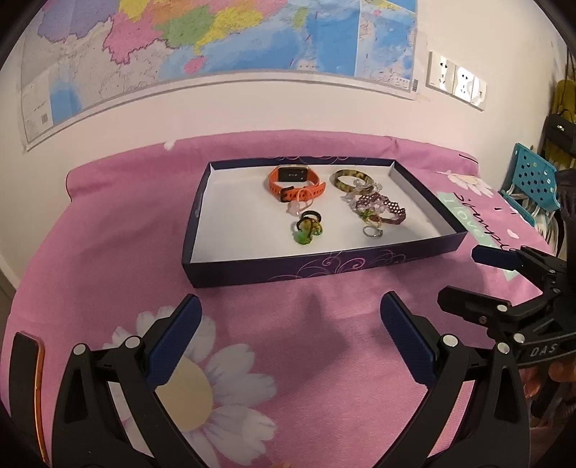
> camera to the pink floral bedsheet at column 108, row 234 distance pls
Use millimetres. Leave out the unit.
219
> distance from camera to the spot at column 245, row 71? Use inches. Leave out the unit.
12
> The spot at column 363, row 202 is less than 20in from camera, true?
yes
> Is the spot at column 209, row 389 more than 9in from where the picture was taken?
no
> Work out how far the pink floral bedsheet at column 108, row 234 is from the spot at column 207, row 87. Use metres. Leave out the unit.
0.28
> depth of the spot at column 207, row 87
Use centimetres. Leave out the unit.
30
